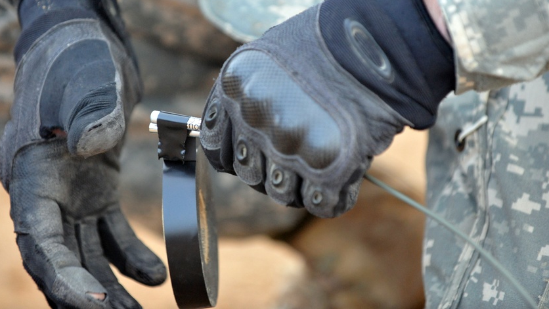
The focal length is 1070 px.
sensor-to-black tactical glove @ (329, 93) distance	0.618m
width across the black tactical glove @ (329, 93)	0.096m
